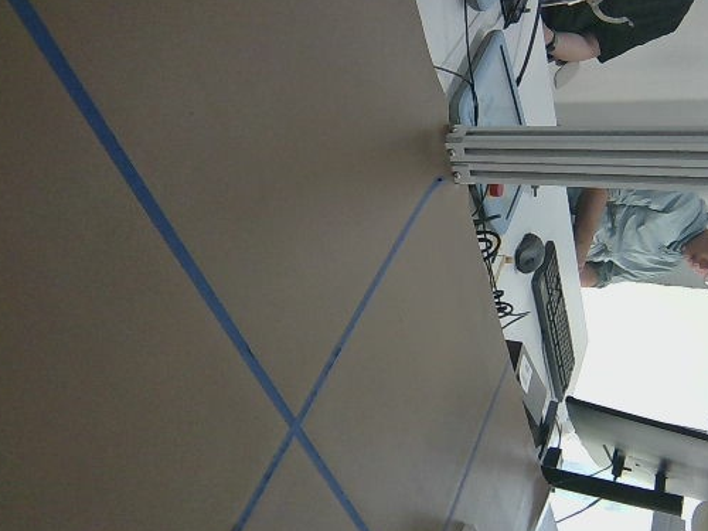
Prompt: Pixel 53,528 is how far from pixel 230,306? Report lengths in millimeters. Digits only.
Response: 180

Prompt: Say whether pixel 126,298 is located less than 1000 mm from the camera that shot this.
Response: Yes.

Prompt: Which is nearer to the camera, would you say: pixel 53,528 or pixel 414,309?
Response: pixel 53,528

